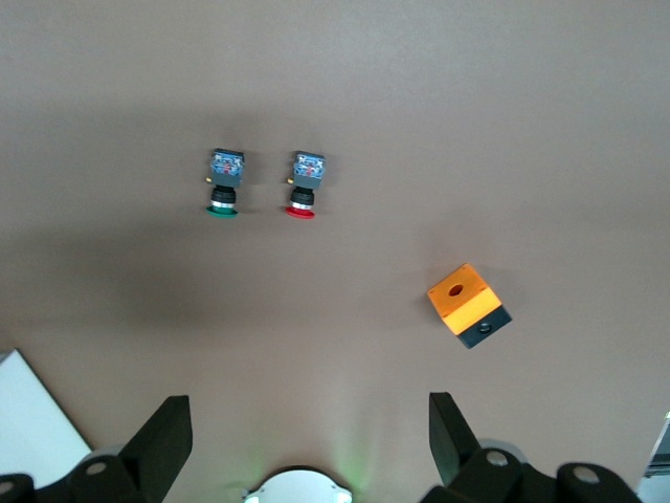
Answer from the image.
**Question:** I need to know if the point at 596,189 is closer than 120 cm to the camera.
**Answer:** yep

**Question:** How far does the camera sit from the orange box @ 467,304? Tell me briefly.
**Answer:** In this image, the depth of the orange box @ 467,304 is roughly 51.3 cm.

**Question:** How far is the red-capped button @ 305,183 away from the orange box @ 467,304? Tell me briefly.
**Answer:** The distance separating the red-capped button @ 305,183 and the orange box @ 467,304 is roughly 25.3 cm.

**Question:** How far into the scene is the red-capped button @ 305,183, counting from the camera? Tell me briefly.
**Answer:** Along the camera's viewing axis, the red-capped button @ 305,183 is 48.6 cm out.

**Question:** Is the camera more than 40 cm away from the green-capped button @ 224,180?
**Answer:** yep

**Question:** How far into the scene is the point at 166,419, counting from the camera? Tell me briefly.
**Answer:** The distance from the camera to the point at 166,419 is 13.2 cm.

